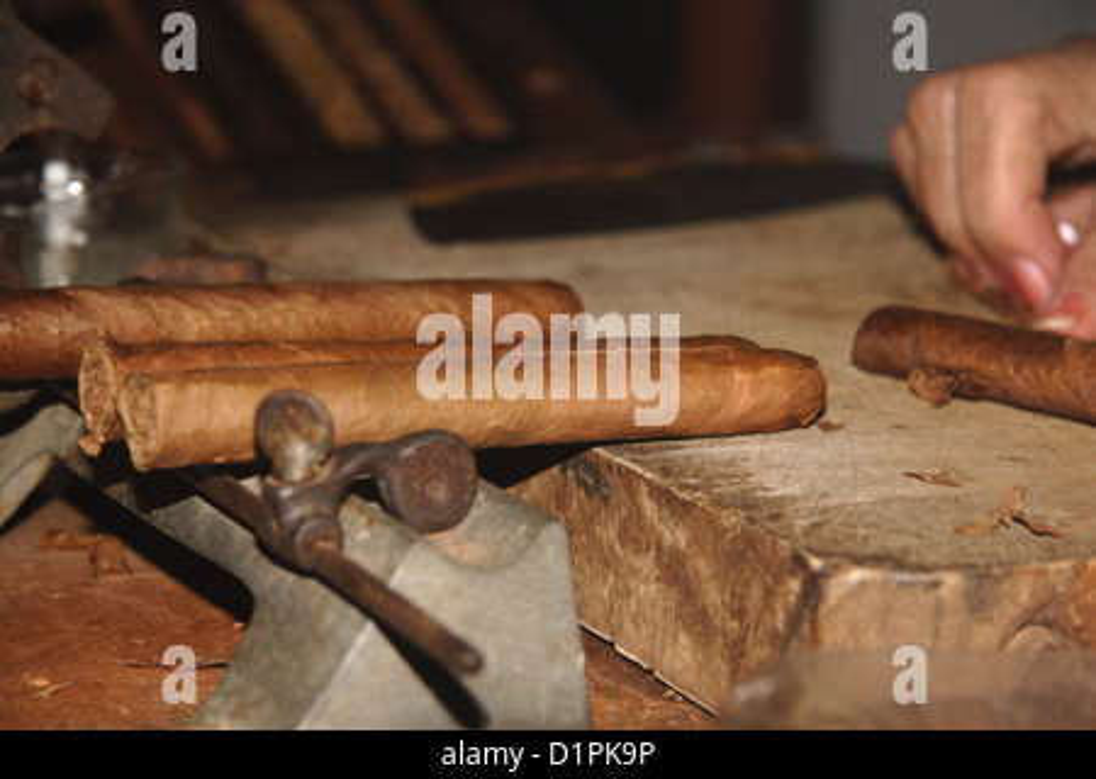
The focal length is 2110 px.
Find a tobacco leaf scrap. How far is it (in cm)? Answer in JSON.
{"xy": [1011, 517], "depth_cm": 48.5}
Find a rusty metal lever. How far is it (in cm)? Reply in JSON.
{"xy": [320, 495], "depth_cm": 44.9}
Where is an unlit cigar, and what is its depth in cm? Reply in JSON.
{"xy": [483, 400], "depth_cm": 48.5}
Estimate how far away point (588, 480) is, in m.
0.530
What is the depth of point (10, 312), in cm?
51.0
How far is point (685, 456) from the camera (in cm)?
52.1
